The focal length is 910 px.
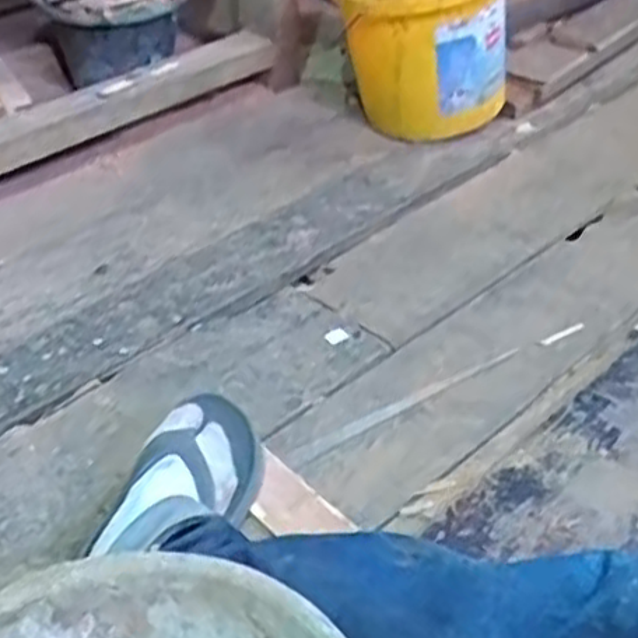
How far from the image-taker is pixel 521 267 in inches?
43.98

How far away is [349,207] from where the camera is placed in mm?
1280

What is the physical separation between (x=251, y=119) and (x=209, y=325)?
1.899 ft

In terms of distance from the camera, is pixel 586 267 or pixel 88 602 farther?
pixel 586 267

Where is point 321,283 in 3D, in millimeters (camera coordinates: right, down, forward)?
(3, -45, 1150)

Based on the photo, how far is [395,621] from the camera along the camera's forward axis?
1.822 feet

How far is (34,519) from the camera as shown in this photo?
2.789 ft

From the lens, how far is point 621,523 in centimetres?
82.3

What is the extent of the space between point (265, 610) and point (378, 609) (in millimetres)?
74

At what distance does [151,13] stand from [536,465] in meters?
0.962

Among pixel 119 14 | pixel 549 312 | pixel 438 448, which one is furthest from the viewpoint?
pixel 119 14

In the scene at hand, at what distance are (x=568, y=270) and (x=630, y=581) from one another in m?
0.672

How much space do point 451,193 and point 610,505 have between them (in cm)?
59.1

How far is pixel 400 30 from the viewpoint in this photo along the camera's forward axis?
132.6cm

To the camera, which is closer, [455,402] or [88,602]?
[88,602]

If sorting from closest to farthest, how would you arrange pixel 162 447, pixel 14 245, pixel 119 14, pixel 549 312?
pixel 162 447 → pixel 549 312 → pixel 14 245 → pixel 119 14

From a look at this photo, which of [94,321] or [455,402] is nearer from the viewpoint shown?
[455,402]

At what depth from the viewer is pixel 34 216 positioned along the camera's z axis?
49.78 inches

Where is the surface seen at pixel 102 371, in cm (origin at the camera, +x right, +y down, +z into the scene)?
(-23.9, 5.8, 101.5)

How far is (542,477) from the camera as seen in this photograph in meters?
0.862

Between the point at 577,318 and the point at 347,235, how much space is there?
32.1 cm

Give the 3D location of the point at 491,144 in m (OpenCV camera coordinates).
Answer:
(0.269, -0.271, 1.421)

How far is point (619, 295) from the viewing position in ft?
3.582
